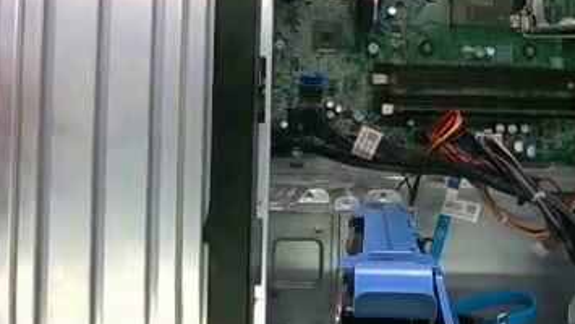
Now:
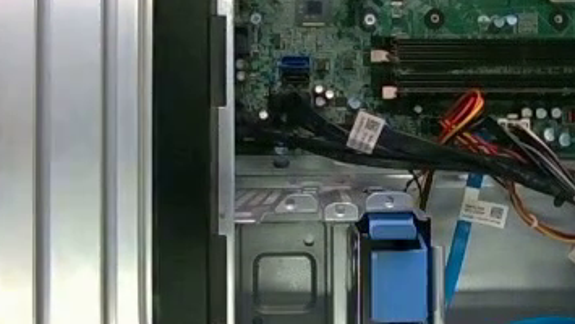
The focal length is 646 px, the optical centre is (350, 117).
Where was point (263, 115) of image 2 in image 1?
[283, 125]
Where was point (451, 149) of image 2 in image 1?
[435, 158]
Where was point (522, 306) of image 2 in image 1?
[493, 288]
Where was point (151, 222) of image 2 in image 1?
[208, 208]
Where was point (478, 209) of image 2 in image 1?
[456, 206]
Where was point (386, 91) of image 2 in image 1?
[385, 108]
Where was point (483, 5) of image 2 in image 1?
[467, 38]
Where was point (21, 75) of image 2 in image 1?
[84, 85]
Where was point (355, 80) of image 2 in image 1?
[359, 97]
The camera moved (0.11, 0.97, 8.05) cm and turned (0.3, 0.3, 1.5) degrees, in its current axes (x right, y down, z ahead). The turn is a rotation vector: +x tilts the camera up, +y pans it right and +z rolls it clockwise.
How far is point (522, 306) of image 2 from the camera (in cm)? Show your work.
Same point in image 1: (493, 288)
Lens distortion: small
With the camera's turn undone = (493, 288) rotated by (-0.3, -0.3, -1.5) degrees = (494, 288)
Parallax in x = 494 - 522 = -28 px
Pixels from centre = 494 - 350 = 144 px
Depth = (focal length · move right - pixels from centre · move ahead) / parallax = (646 · 0.11 - 144 · 8.05) / (-28) = (71.06 - 1159.2) / (-28) = -1088.14 / (-28) = 38.9 cm
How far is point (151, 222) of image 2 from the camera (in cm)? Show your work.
Same point in image 1: (208, 208)
Lens distortion: small
With the camera's turn undone = (208, 208) rotated by (-0.3, -0.3, -1.5) degrees = (207, 215)
Parallax in x = 207 - 151 = 56 px
Pixels from centre = 207 - 350 = -143 px
Depth = (focal length · move right - pixels from centre · move ahead) / parallax = (646 · 0.11 - (-143) · 8.05) / 56 = (71.06 - (-1151.15)) / 56 = 1222.21 / 56 = 21.8 cm
